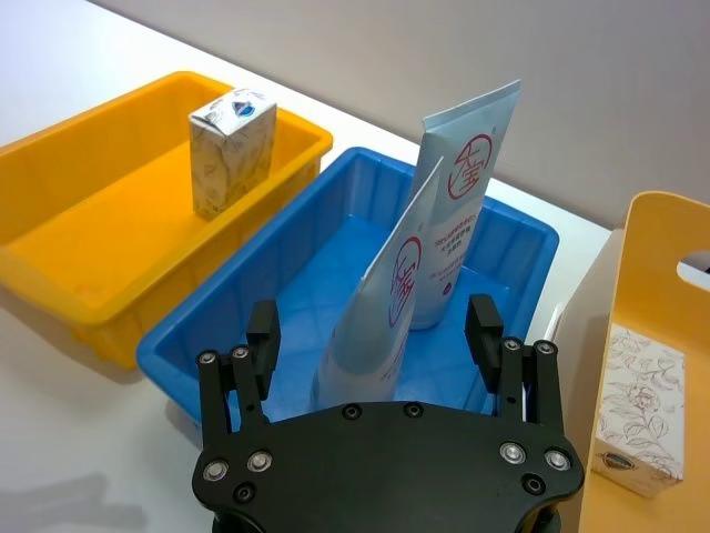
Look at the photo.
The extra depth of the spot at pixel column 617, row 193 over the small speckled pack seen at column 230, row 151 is 119 mm.
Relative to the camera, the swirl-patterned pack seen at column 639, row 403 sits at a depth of 273 mm.
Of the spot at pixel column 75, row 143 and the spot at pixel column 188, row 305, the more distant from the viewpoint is the spot at pixel column 75, row 143.
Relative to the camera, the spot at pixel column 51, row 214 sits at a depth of 352 mm.
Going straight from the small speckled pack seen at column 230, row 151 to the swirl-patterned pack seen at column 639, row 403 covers 317 mm.
